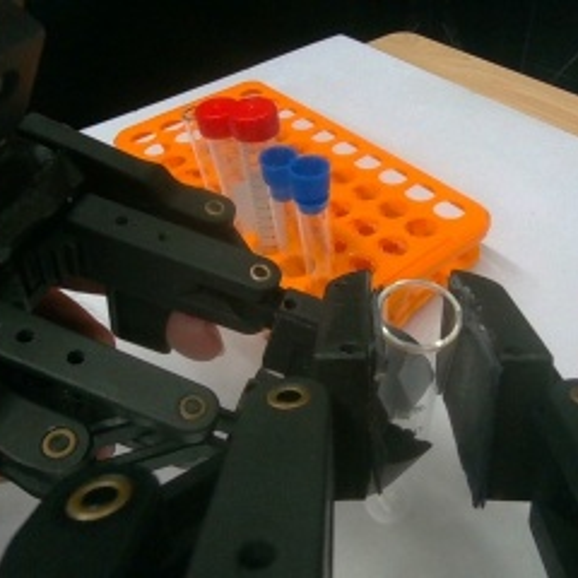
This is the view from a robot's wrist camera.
> Do you know how wide the red cap @ column 254, row 114 is (cm)? Leave out the unit.
1.8
> Let me know the depth of the red cap @ column 254, row 114. Give it in cm. Leave out the unit.
21.4
